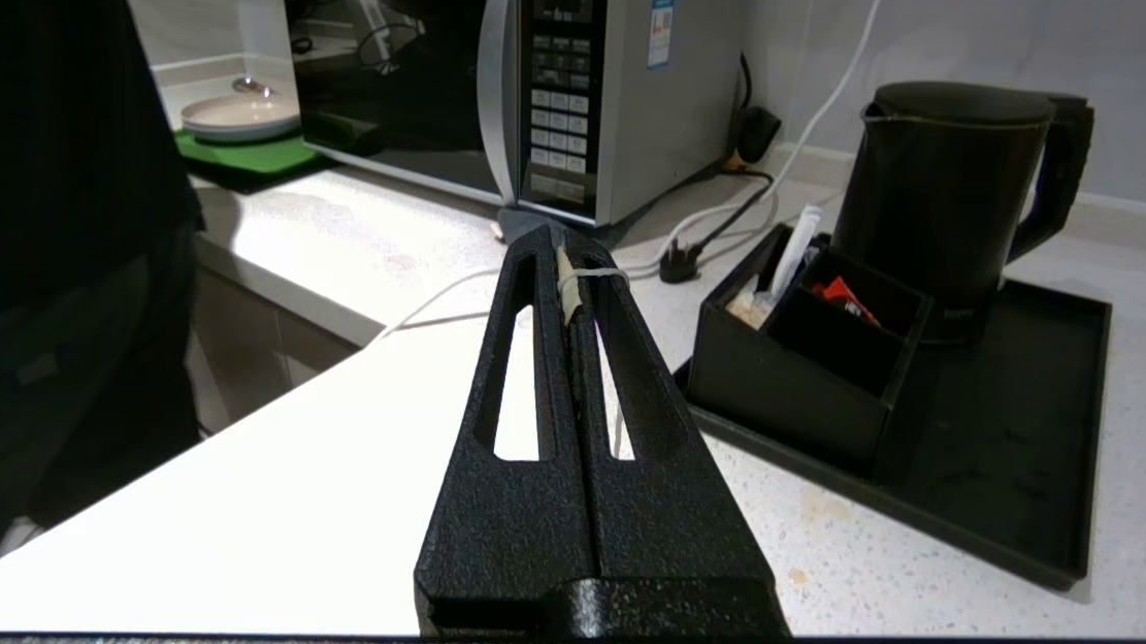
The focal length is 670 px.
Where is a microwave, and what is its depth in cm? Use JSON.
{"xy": [514, 68], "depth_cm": 64.8}
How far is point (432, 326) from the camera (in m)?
0.57
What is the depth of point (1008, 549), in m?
0.35
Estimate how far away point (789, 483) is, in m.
0.41
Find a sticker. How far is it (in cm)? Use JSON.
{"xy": [660, 11], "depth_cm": 63.7}
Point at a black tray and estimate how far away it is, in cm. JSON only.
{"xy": [981, 476], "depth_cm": 40.8}
